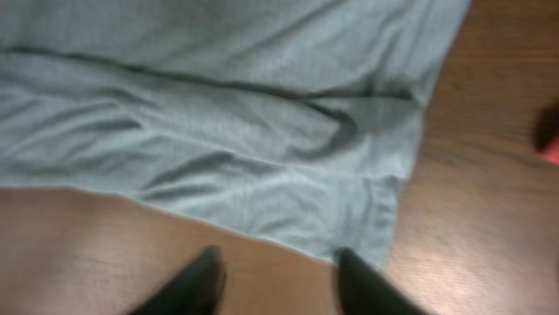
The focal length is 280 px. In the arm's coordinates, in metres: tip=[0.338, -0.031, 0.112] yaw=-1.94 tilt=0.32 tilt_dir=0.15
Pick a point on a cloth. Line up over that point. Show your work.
Cloth: at (224, 109)
Spot straight below the gripper: (303, 180)
Error right in the picture: about -0.058 m
Error up in the picture: about 0.051 m
Picture right, in the arm's axes = (cos(yaw), sin(yaw)) = (cos(-1.94), sin(-1.94)) = (-0.361, -0.933)
Picture up, in the arm's axes = (-sin(yaw), cos(yaw)) = (0.933, -0.361)
Move = error right * picture right + error up * picture up = -0.058 * (-0.361, -0.933) + 0.051 * (0.933, -0.361) = (0.069, 0.036) m
Goal = tip + move = (0.338, -0.031) + (0.069, 0.036) = (0.407, 0.005) m
Distance to move = sqrt(0.069^2 + 0.036^2) = 0.078 m
Lined up before the move (within 0.02 m)? 0.078 >= 0.02, so no
